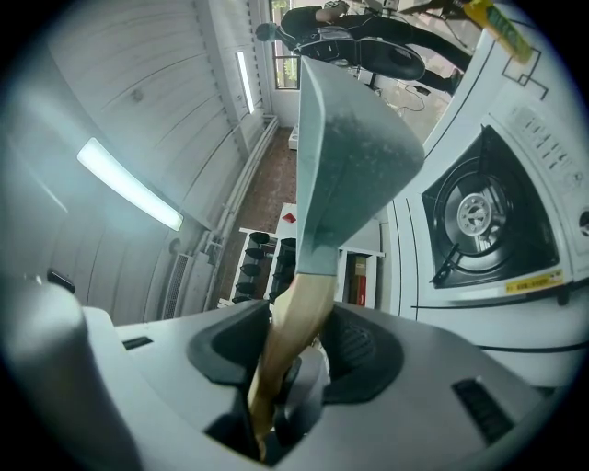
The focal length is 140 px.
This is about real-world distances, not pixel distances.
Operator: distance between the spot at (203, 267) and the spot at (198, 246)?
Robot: Approximately 0.33 m
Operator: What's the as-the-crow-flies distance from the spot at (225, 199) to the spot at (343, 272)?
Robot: Approximately 2.61 m
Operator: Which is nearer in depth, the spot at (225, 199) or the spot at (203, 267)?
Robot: The spot at (203, 267)
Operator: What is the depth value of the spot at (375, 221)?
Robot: Approximately 1.90 m
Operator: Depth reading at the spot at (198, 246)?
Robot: Approximately 1.90 m
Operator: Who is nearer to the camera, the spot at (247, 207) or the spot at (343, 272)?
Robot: The spot at (343, 272)
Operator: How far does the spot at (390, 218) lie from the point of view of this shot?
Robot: Approximately 0.52 m
